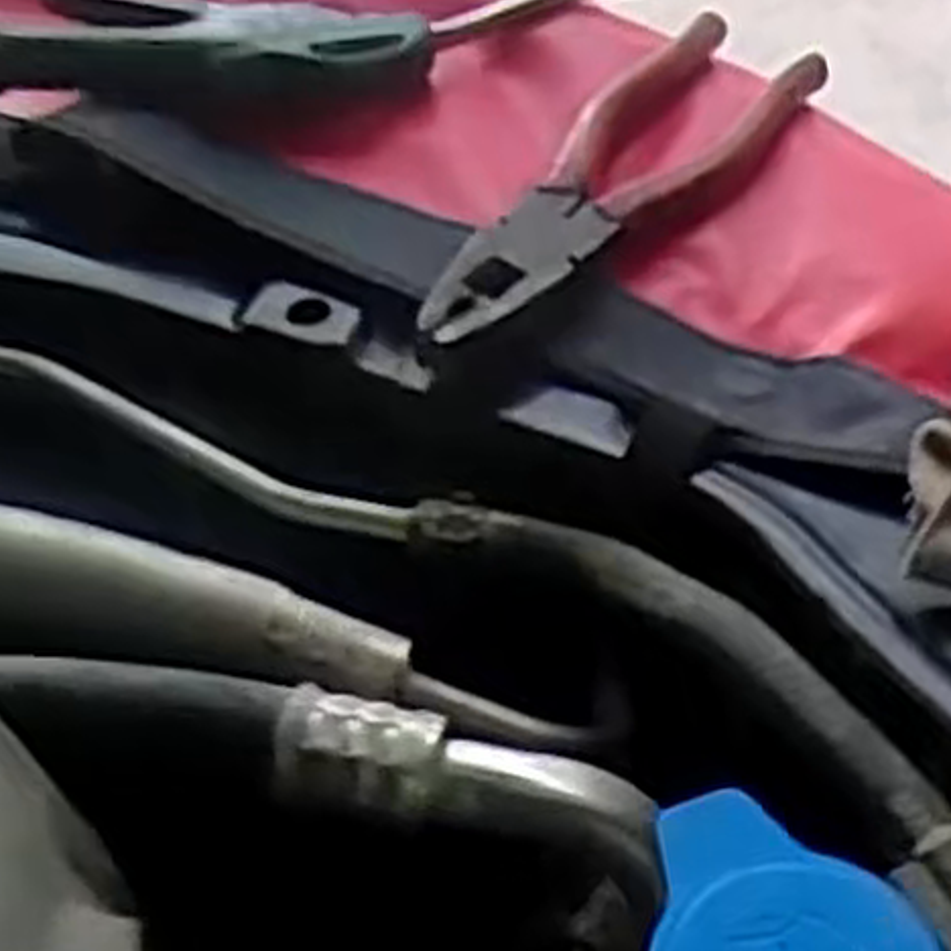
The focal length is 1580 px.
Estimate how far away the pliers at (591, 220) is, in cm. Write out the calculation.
Edges: (429, 346), (815, 51)
Physical span across the view ≈ 14.3 cm
Apparent span = sqrt((815 - 429)^2 + (346 - 51)^2) = 486 px
Distance = focal length * physical span / apparent span = 1580 * 14.3 / 486 = 46.5 cm
